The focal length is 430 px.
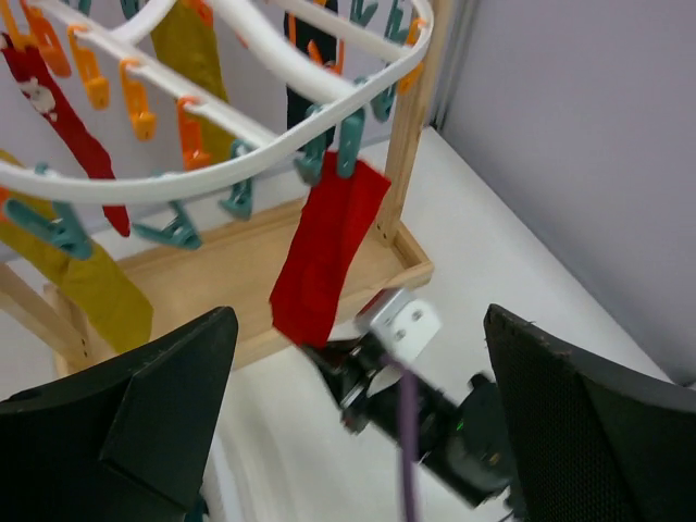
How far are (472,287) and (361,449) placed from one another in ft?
1.096

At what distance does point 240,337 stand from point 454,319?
34.8cm

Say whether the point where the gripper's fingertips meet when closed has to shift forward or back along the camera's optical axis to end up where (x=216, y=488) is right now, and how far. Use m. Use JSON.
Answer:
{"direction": "forward", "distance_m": 0.372}

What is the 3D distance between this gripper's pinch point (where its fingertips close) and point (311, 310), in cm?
24.6

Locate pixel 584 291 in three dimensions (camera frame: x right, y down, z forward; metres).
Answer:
(0.415, 0.054, 0.758)

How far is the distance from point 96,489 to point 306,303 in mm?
316

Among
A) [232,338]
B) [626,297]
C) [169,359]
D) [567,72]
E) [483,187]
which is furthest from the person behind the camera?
[483,187]

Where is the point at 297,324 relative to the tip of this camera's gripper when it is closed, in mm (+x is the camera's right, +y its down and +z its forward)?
(-55, 42, 262)

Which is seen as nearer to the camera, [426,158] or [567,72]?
[567,72]

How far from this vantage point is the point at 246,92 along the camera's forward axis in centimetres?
73.4

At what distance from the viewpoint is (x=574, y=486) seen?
0.087 metres

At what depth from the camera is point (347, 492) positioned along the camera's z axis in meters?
0.555

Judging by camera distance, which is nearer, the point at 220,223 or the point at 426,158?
the point at 220,223

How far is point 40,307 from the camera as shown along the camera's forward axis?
1.673ft

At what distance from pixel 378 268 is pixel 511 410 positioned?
632mm

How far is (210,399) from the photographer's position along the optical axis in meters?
0.126

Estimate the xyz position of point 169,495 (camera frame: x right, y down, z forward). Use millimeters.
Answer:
(-44, 55, 100)

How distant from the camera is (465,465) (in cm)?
26.9

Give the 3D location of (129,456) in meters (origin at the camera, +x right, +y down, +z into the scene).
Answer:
(-0.044, 0.039, 0.083)

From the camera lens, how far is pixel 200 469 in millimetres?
119

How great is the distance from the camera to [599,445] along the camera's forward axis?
77 mm

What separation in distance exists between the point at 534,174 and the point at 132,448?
86.9 centimetres

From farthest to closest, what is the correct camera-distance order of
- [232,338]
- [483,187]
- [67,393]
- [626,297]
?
[483,187], [626,297], [232,338], [67,393]

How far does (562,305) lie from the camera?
2.422 ft

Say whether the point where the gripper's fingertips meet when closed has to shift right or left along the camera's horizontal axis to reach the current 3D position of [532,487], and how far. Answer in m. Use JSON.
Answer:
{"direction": "right", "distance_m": 0.045}

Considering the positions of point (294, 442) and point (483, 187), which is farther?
point (483, 187)

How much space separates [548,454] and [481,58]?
0.892 meters
